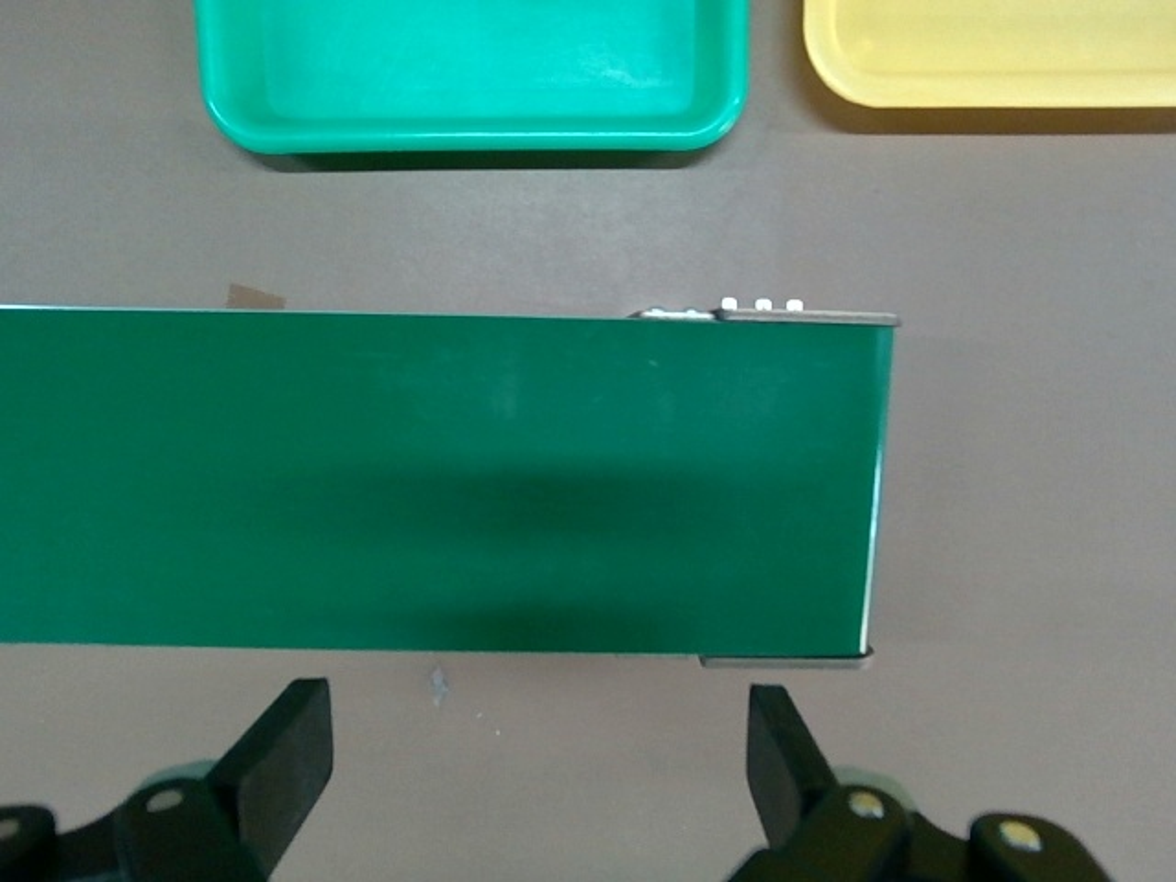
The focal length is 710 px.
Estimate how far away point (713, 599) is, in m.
0.317
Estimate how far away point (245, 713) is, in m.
0.396
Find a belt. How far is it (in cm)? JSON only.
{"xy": [440, 478], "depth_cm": 30.6}
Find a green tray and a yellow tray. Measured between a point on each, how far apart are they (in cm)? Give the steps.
Green tray: at (469, 76), depth ≈ 34.8 cm
Yellow tray: at (995, 45), depth ≈ 34.8 cm
Offset in the image plane ≈ 26.0 cm
Depth offset = 34.8 − 34.8 = 0.0 cm
Straight-line distance = √(offset in the image plane² + depth offset²) = √(26.0² + 0.0²) = 26.0 cm
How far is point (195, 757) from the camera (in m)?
0.400
